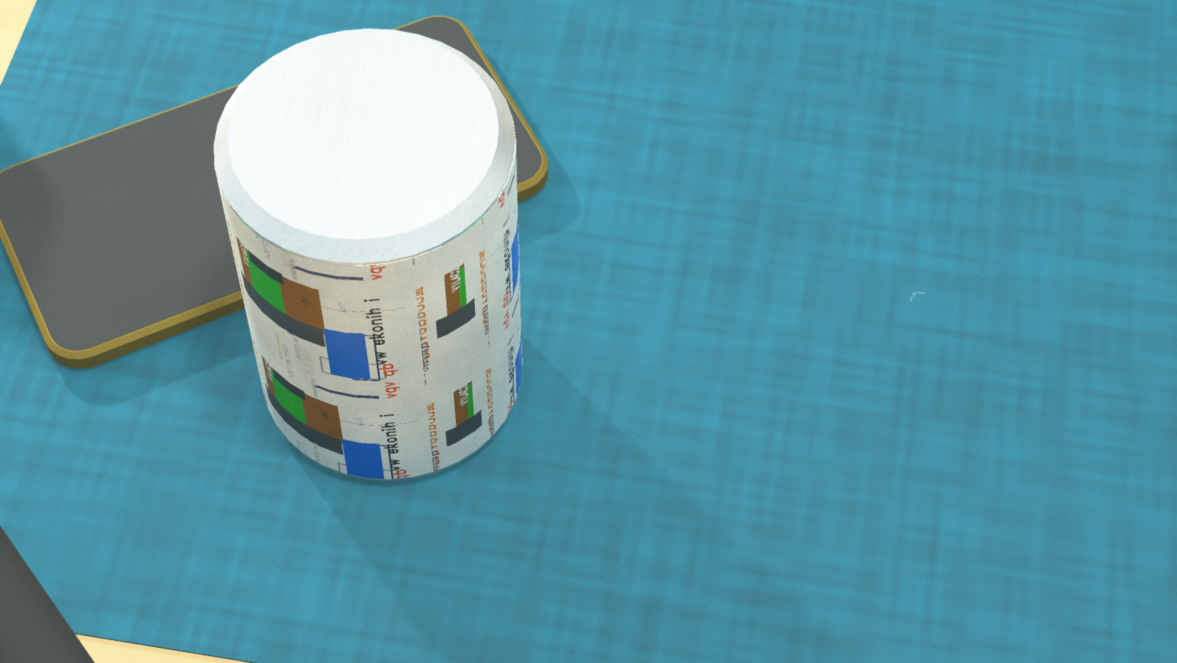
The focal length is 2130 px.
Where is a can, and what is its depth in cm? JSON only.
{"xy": [377, 248], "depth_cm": 50.3}
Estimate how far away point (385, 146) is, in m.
0.518
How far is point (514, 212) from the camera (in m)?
0.537
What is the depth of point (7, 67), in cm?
67.5
